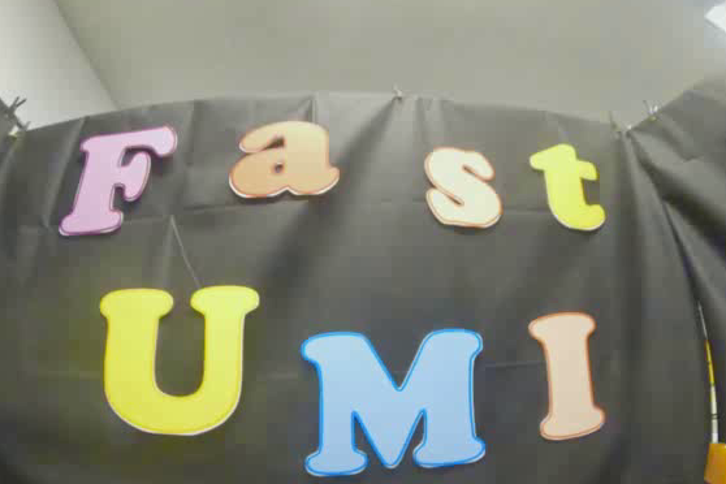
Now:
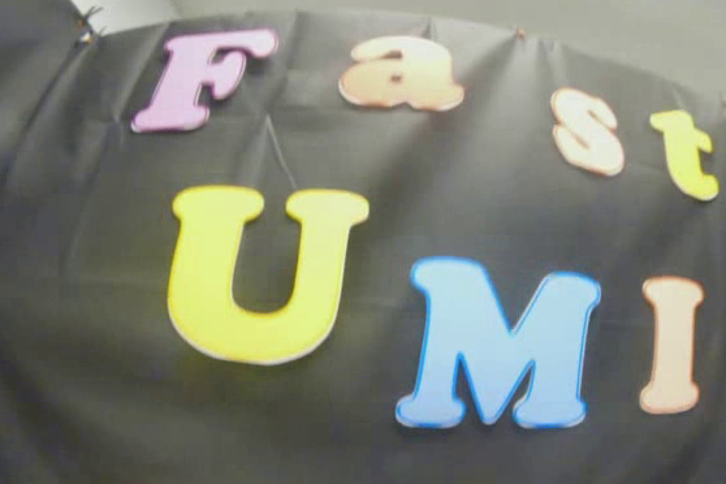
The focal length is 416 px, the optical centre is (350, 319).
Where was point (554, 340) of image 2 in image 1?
[442, 390]
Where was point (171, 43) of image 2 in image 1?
[86, 143]
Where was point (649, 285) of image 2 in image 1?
[535, 324]
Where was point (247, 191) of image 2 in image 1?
[158, 291]
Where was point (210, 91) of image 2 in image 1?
[122, 194]
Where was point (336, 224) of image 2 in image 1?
[232, 315]
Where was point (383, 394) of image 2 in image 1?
[293, 451]
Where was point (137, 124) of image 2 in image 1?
[64, 229]
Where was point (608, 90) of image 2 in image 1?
[486, 138]
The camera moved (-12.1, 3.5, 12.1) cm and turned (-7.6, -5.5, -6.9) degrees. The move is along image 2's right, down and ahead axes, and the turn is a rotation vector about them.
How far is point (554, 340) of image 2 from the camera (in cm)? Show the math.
Same point in image 1: (442, 390)
Lens distortion: too large to triangulate
Depth: about 68.7 cm
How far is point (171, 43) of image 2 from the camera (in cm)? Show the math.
Same point in image 1: (86, 143)
Lens distortion: too large to triangulate
Depth: about 73.8 cm
